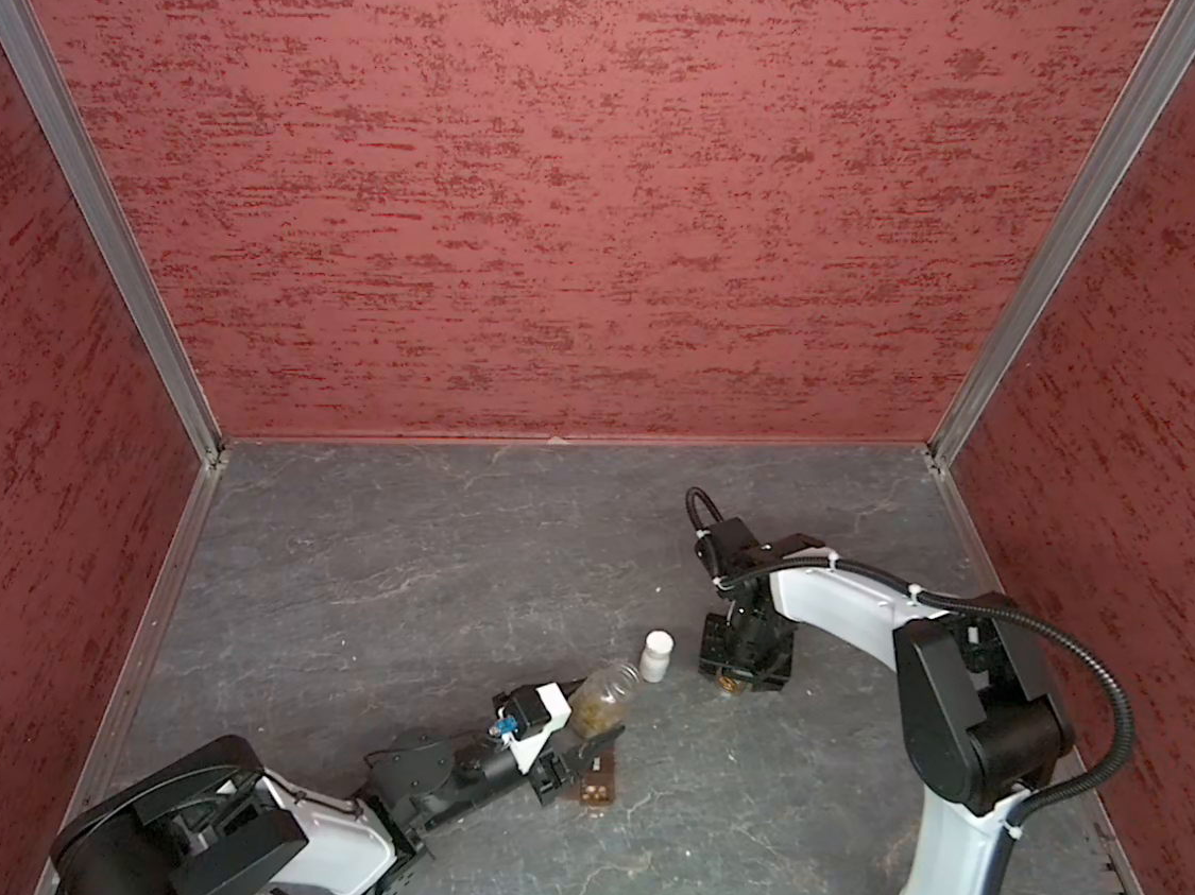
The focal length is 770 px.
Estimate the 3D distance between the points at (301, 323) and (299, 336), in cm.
2.4
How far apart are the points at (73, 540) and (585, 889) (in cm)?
71.8
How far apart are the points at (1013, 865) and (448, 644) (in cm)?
69.4
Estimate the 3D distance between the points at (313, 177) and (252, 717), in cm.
66.2
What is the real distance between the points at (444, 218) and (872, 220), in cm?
53.8
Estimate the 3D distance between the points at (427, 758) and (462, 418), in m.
0.707
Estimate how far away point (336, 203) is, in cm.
94.6
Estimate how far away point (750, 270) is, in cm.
102.0
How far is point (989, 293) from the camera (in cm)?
104.6
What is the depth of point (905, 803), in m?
0.886
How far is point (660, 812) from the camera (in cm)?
87.5
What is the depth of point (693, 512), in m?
0.867
